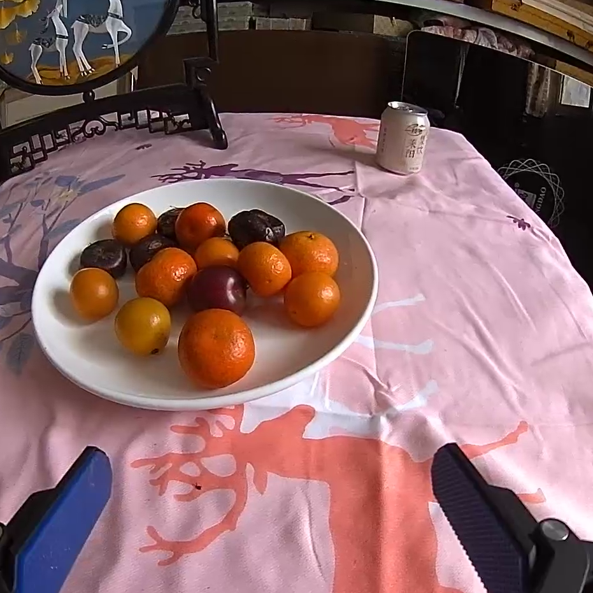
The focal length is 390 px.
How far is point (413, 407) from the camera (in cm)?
22.6
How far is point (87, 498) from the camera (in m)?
0.093
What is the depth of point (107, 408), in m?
0.226
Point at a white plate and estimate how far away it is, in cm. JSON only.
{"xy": [356, 271], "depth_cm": 27.9}
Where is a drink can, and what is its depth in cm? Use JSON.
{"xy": [400, 139], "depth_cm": 43.0}
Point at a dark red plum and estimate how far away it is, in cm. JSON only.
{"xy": [218, 288], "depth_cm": 24.4}
